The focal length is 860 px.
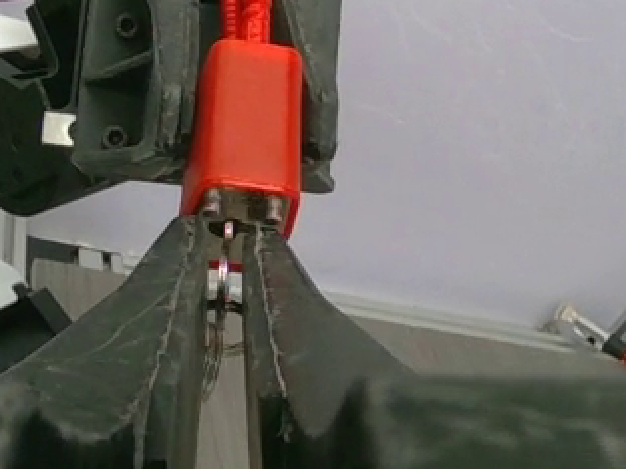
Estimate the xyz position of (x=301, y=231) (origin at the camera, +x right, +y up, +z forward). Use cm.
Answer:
(-1.4, 0.4, 86.3)

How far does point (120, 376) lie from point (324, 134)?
0.296ft

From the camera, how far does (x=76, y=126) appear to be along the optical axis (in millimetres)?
213

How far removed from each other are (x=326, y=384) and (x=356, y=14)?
673mm

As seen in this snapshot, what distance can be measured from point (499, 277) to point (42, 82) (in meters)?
0.73

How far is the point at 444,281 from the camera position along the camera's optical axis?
37.65 inches

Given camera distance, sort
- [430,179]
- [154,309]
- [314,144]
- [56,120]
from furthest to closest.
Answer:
[430,179] > [56,120] > [314,144] > [154,309]

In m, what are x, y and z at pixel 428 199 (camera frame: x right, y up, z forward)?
(0.113, 0.037, 0.874)

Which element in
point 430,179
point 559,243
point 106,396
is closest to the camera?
point 106,396

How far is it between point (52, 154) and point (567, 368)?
0.72 meters

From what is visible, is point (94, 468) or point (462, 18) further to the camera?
point (462, 18)

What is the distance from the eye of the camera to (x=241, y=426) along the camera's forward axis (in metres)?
0.66

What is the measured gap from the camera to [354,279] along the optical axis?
3.021 feet

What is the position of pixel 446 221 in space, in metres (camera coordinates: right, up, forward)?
(0.134, 0.015, 0.899)

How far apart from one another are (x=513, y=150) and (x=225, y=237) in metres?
0.75

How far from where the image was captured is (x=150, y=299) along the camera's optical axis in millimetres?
105

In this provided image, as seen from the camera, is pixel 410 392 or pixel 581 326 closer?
pixel 410 392

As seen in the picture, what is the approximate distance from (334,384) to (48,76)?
0.28m

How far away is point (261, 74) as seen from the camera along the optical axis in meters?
0.15

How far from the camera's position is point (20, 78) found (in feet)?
1.12

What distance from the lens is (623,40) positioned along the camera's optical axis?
807mm

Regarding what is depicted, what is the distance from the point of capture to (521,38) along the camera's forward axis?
0.78 meters

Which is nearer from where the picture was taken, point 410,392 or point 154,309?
point 410,392
